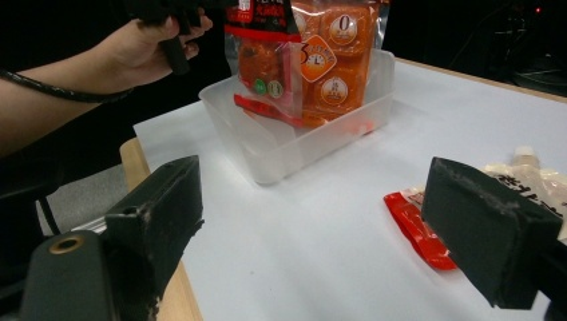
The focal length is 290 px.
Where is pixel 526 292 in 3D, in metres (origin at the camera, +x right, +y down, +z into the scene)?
(0.053, 0.029, 0.063)

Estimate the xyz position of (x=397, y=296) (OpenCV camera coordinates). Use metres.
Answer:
(0.089, 0.105, 0.223)

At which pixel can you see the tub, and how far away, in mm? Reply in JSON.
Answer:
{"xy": [281, 150], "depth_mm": 319}

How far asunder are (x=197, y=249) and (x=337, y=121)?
0.21 m

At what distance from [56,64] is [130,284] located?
15.74 inches

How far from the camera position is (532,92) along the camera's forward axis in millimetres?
428

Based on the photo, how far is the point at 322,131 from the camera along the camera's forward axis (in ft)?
1.12

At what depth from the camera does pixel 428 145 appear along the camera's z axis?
35.9 cm

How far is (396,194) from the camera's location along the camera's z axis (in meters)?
0.29

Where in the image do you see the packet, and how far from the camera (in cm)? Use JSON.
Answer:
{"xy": [264, 60], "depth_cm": 30.0}

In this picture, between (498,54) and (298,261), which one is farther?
(498,54)

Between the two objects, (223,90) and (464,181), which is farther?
(223,90)

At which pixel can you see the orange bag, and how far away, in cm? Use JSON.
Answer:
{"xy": [337, 55], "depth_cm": 38.8}

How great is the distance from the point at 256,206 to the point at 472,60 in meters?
1.57

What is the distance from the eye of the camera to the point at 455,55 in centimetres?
143.7

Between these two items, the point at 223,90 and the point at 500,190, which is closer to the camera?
the point at 500,190

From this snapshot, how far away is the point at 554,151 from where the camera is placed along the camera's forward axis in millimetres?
314

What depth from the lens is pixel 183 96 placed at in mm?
1307

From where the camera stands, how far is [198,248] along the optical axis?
294 mm

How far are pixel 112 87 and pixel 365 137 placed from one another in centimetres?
33.6
